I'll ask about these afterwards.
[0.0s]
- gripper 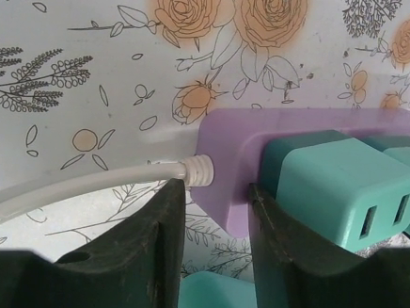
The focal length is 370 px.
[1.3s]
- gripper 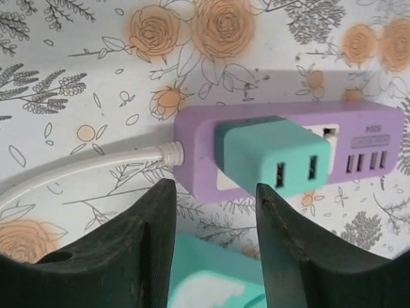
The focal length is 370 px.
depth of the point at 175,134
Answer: Roughly 8.5 inches
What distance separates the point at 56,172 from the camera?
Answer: Roughly 7.7 inches
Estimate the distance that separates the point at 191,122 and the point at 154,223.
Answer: Roughly 4.1 inches
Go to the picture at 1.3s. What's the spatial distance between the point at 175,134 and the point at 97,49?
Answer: Roughly 2.5 inches
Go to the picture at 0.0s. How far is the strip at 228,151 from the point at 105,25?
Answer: Roughly 2.5 inches
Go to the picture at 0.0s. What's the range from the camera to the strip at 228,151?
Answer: Roughly 5.7 inches
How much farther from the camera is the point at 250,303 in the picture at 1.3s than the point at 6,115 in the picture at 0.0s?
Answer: 4.2 inches
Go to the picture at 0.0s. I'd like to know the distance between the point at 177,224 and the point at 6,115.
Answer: Roughly 2.7 inches
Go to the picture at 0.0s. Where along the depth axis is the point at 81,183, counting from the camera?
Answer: Roughly 5.8 inches
